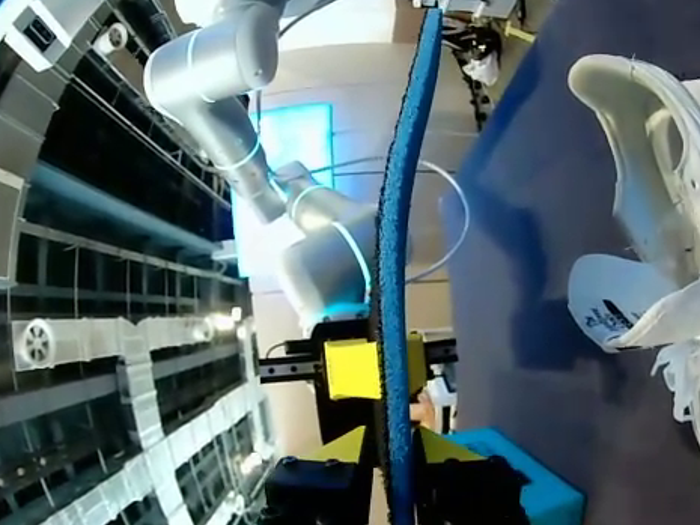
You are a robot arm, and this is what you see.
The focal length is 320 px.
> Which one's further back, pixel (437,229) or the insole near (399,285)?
pixel (437,229)
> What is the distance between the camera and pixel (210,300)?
The camera is 533 centimeters from pixel (210,300).
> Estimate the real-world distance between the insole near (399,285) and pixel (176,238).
It comes to 519 centimeters.
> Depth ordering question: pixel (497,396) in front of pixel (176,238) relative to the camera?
yes
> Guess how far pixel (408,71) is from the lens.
The depth is 239 centimeters.
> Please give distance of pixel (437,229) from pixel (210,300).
Just about 456 centimeters.
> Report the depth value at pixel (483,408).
Around 64 centimeters.
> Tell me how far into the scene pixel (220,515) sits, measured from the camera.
Somewhere near 393 centimeters.
